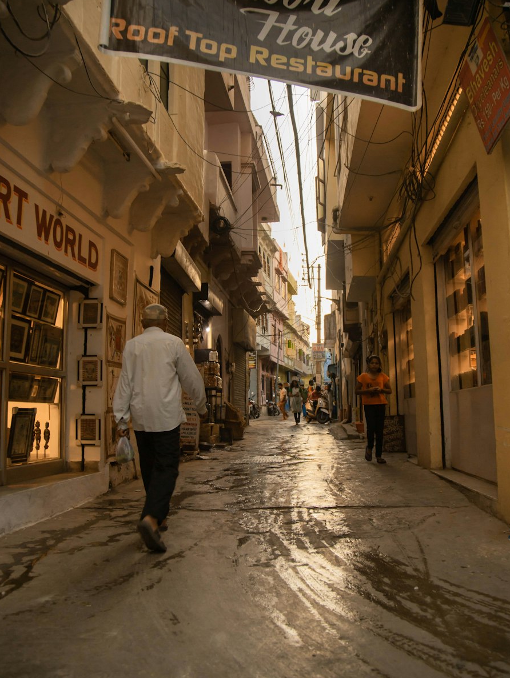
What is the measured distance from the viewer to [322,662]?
2146 mm

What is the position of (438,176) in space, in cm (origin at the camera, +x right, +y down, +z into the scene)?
(210, -186, 639)

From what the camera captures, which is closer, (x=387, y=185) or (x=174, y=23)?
(x=174, y=23)

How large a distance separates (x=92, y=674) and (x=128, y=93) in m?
5.78

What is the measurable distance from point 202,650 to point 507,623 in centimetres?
135

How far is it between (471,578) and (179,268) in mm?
8749

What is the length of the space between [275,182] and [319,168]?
3.48 m

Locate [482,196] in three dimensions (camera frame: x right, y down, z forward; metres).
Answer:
(1.87, -1.17, 4.59)

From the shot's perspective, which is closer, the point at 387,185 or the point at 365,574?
the point at 365,574

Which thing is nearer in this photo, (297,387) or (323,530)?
(323,530)

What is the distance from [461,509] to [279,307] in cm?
4107

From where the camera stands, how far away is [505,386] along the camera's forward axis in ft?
13.4

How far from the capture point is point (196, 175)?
380 inches

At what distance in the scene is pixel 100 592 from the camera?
297 cm

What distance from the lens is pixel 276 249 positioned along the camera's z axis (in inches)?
1712

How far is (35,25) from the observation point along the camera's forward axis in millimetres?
4141

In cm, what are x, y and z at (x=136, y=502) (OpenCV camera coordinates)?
(-116, 161, 555)

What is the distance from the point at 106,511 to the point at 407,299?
6237 mm

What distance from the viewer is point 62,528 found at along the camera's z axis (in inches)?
175

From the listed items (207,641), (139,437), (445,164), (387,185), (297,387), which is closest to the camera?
(207,641)

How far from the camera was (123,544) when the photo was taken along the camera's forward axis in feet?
12.9

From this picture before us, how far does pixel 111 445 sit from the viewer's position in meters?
6.39

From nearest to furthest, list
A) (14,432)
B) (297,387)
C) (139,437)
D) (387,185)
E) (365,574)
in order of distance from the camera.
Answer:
(365,574)
(139,437)
(14,432)
(387,185)
(297,387)
